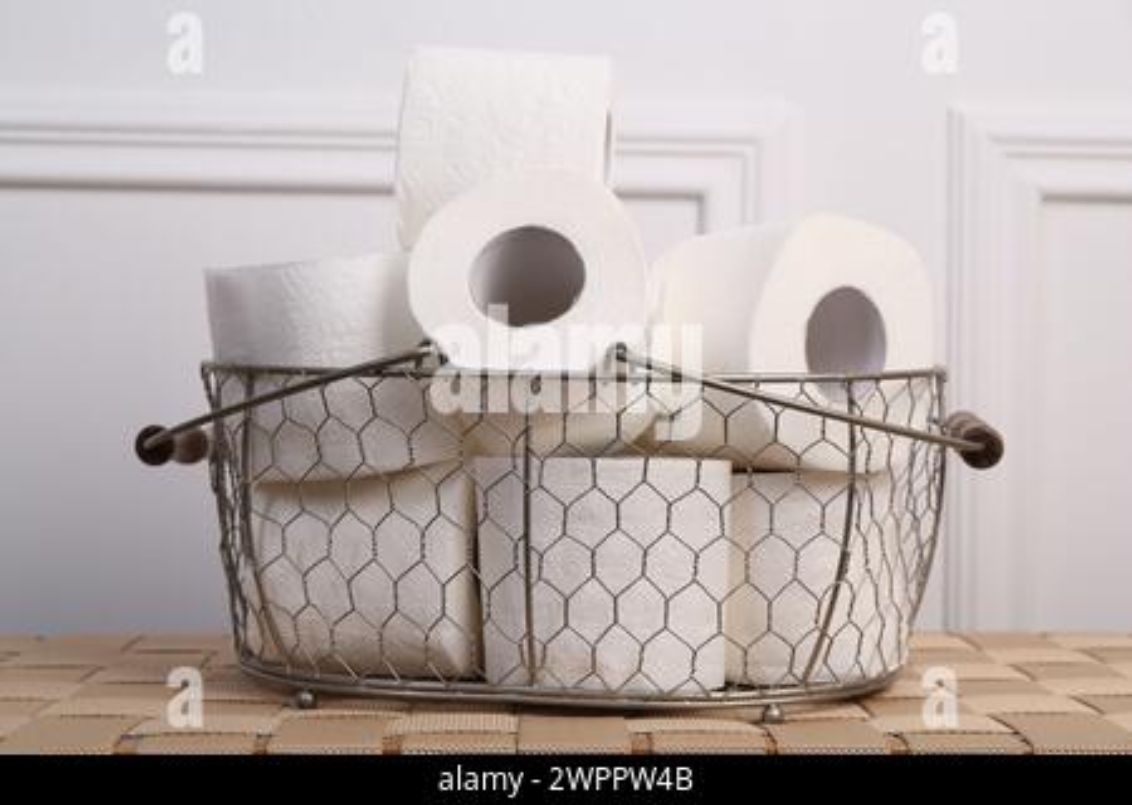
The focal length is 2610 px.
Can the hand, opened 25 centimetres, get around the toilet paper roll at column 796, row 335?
Yes.
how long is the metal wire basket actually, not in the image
33 centimetres.
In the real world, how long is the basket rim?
32 centimetres.
